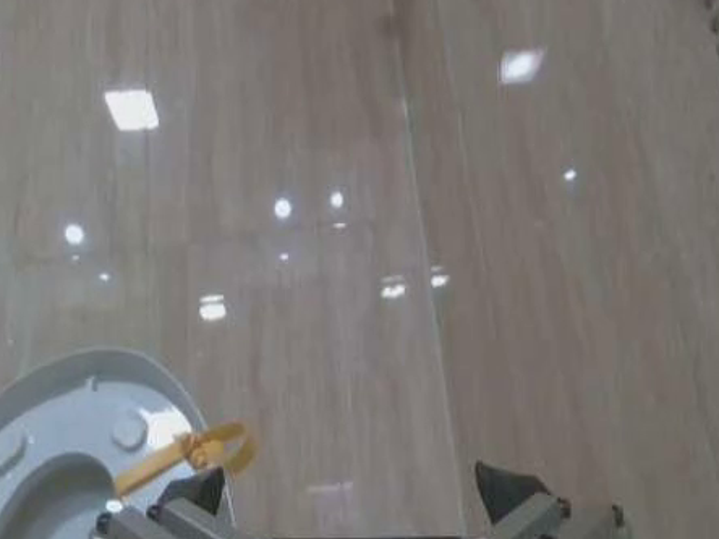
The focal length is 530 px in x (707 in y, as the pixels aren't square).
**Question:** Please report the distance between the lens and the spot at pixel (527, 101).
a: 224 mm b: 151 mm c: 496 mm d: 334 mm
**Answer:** c

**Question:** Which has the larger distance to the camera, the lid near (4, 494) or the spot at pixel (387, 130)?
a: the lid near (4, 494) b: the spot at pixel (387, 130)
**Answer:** b

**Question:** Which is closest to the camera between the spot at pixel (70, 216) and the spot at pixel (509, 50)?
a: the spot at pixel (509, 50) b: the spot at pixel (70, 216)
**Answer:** a

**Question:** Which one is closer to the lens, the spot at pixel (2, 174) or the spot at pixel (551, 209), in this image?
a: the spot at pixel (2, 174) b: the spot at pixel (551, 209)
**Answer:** b

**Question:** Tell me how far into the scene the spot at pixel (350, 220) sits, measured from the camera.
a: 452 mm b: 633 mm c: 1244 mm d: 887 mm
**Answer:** d

